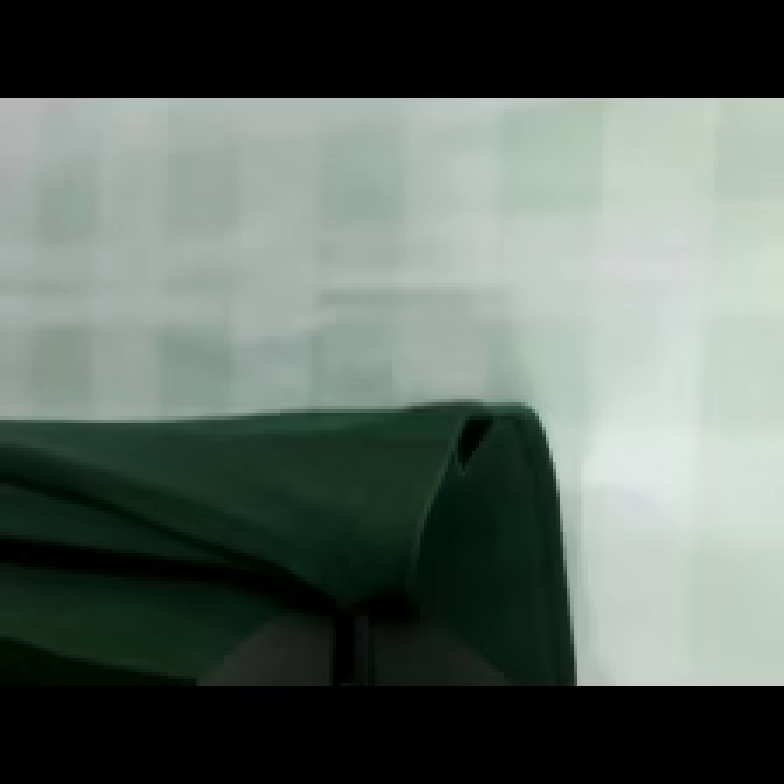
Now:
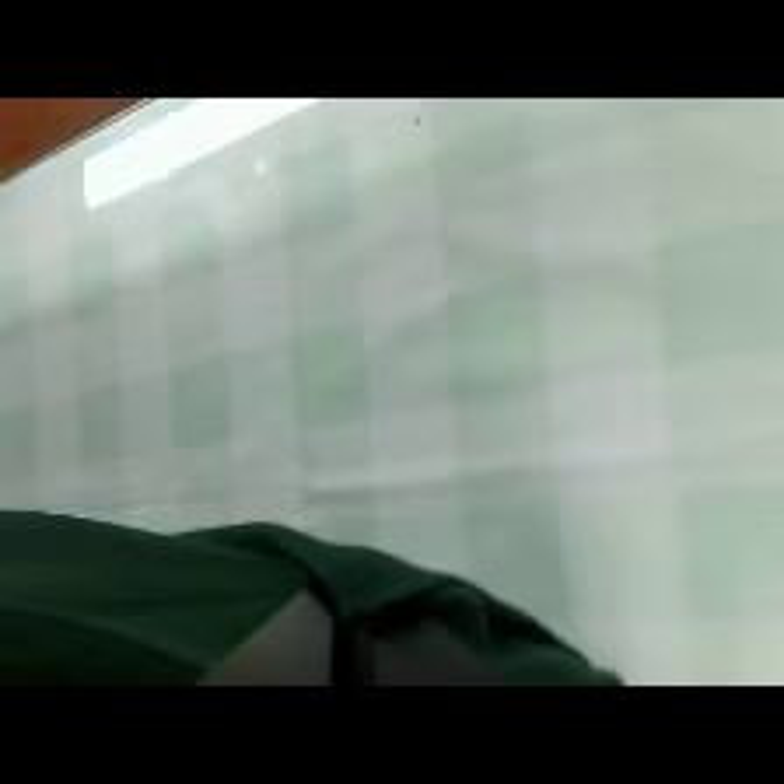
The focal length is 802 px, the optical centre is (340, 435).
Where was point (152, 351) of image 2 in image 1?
[104, 155]
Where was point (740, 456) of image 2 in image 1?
[727, 297]
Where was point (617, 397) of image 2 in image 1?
[623, 238]
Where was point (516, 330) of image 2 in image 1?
[531, 167]
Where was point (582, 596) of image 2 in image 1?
[566, 419]
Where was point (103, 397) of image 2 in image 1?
[34, 202]
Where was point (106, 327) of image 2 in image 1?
[43, 122]
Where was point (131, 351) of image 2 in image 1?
[75, 153]
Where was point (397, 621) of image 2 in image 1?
on the gripper
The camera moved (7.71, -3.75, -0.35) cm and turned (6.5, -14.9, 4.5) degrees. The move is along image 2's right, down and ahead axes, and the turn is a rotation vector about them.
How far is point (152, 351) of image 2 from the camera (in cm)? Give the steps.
Match in image 1: (104, 155)
Lens distortion: small
With the camera's turn undone = (104, 155) rotated by (-6.5, 14.9, -4.5) degrees = (307, 273)
Parallax in x = 307 - 152 = 155 px
Pixels from centre = 307 - 340 = -33 px
Depth = (focal length · move right - pixels from centre · move ahead) / parallax = (802 · 7.71 - (-33) · (-0.35)) / 155 = (6183.42 - 11.55) / 155 = 6171.87 / 155 = 39.8 cm
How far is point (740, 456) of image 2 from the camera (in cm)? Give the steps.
Match in image 1: (727, 297)
Lens distortion: small
With the camera's turn undone = (727, 297) rotated by (-6.5, 14.9, -4.5) degrees = (1007, 329)
Parallax in x = 1007 - 740 = 267 px
Pixels from centre = 1007 - 340 = 667 px
Depth = (focal length · move right - pixels from centre · move ahead) / parallax = (802 · 7.71 - 667 · (-0.35)) / 267 = (6183.42 - (-233.45)) / 267 = 6416.87 / 267 = 24.0 cm
